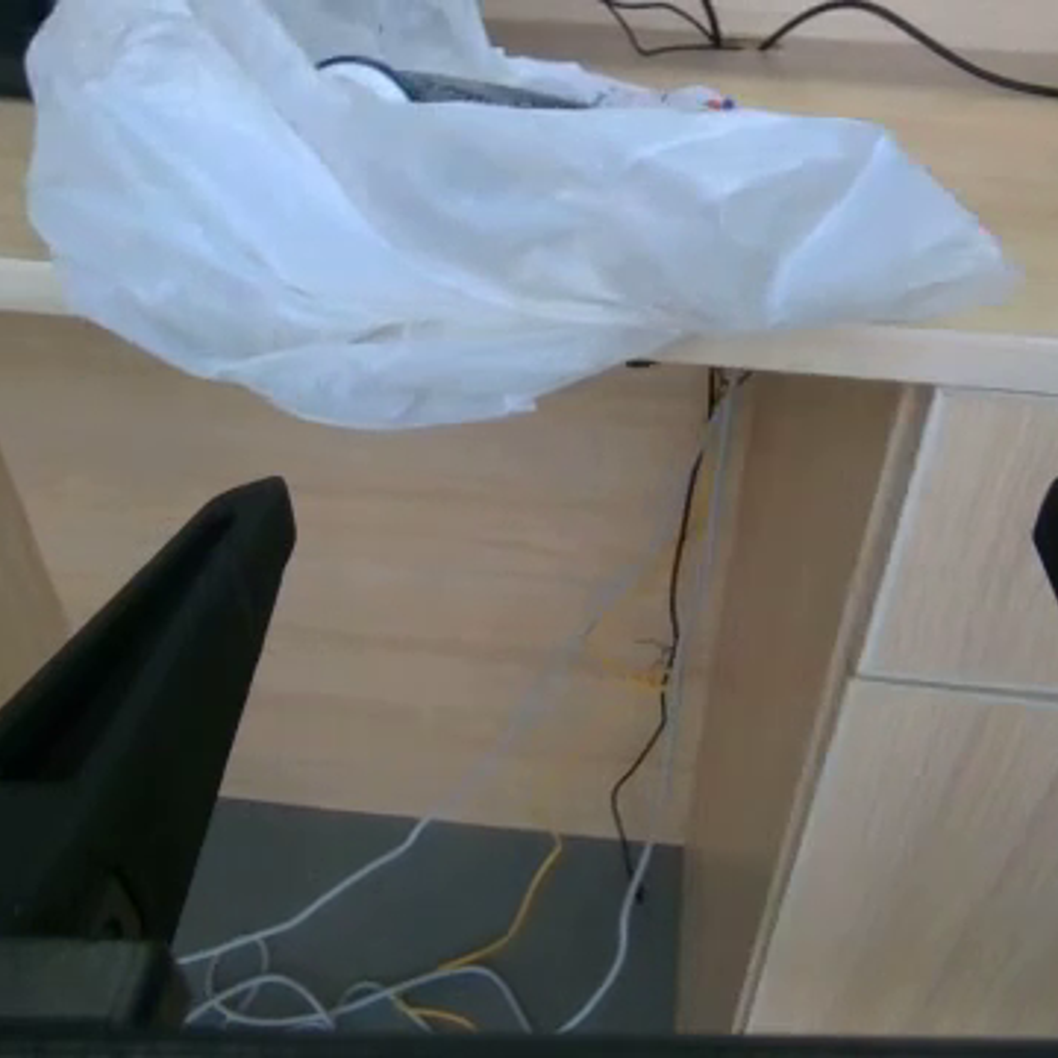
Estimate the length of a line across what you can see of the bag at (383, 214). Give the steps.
True span: about 25.8 cm
Edges: (30, 214), (965, 214)
Span in pixels = 965 - 30 = 935 px
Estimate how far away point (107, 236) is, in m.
0.27
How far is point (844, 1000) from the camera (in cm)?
53.5
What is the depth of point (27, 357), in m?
0.88
